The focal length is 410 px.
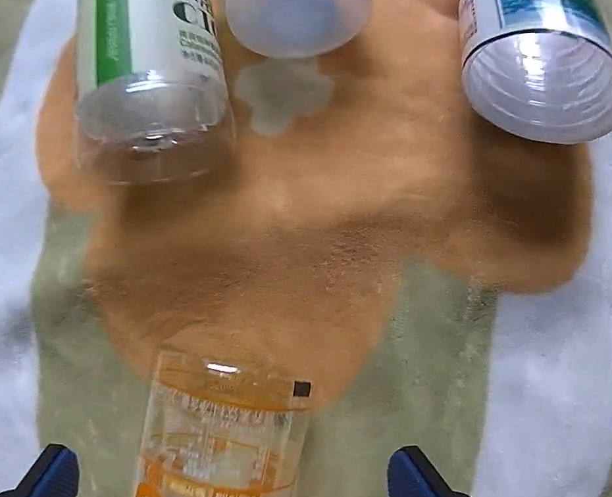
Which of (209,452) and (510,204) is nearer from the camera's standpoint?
(209,452)

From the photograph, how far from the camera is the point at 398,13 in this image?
0.540 feet

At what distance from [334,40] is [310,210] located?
80mm

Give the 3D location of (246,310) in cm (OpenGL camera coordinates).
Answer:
(-2.3, -2.4, -15.6)

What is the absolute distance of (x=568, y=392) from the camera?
0.13 meters

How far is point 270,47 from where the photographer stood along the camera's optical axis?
6.36 inches

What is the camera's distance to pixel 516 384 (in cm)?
13.2

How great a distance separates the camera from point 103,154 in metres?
0.15

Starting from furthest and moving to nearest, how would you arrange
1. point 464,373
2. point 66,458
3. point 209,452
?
point 464,373, point 209,452, point 66,458

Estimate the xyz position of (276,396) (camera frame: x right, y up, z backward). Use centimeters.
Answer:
(-0.8, -4.3, -11.2)

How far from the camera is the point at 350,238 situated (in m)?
0.15

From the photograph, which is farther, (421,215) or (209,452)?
(421,215)

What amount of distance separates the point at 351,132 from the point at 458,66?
0.06 meters

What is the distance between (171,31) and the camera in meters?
0.13

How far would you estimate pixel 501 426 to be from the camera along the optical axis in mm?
129

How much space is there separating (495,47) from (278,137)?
3.73 inches

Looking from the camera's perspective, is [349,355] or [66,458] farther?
[349,355]

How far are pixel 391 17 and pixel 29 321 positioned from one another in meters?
0.23

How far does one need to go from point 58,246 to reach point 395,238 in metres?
0.15

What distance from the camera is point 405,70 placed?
6.28 inches

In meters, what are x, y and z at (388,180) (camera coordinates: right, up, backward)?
(0.032, 0.027, -0.152)

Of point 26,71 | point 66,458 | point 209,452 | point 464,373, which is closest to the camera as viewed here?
point 66,458
